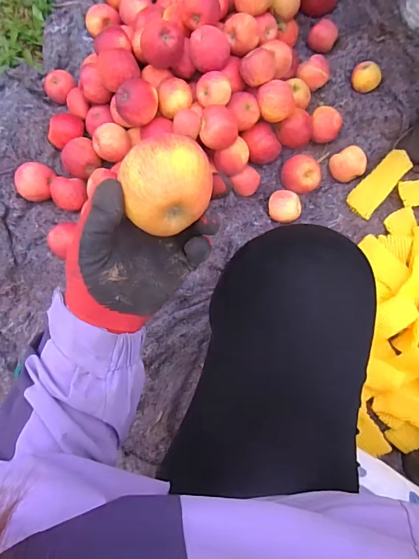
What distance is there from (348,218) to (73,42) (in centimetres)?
78.1

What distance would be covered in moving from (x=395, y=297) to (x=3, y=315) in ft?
2.737

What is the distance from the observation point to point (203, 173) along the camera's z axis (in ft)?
0.927

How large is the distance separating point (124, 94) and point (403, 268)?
0.654 meters

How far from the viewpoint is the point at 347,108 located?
3.038 ft

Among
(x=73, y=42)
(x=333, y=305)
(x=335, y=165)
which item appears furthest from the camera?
(x=73, y=42)

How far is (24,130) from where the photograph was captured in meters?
0.900

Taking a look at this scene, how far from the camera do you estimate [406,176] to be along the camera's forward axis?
88.8 cm

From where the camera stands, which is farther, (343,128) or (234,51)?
(343,128)

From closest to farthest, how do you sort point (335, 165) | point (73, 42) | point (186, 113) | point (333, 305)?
point (333, 305)
point (186, 113)
point (335, 165)
point (73, 42)

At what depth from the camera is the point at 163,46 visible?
0.774 metres

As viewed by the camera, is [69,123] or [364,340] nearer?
[364,340]

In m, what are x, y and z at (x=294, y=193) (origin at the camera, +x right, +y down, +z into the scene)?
(0.188, -0.189, 0.876)

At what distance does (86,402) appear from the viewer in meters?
0.330

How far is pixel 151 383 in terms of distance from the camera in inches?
34.35

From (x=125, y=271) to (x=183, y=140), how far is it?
11.5cm

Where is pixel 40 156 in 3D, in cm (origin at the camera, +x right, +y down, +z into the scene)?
(-38.8, -28.2, 91.4)

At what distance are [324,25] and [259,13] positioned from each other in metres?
0.185

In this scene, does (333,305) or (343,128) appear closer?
(333,305)

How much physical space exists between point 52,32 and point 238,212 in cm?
64.8

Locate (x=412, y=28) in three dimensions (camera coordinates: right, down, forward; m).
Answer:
(0.479, -0.594, 0.942)

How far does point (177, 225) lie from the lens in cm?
29.4

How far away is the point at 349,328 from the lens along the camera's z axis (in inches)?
16.84
